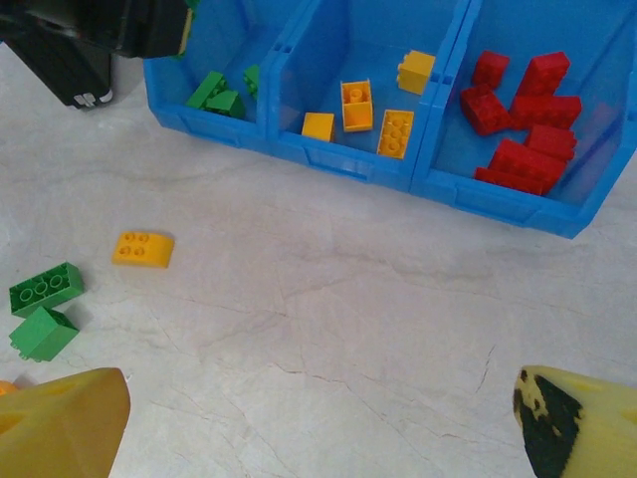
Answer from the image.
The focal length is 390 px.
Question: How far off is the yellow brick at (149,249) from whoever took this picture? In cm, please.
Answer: 40.5

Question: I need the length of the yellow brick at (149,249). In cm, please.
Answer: 5.7

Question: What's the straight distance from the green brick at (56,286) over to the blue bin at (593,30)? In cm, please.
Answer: 60.2

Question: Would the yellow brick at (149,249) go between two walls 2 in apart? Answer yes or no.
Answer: yes

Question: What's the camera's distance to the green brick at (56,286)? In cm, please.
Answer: 39.7

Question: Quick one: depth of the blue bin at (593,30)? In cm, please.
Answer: 38.8

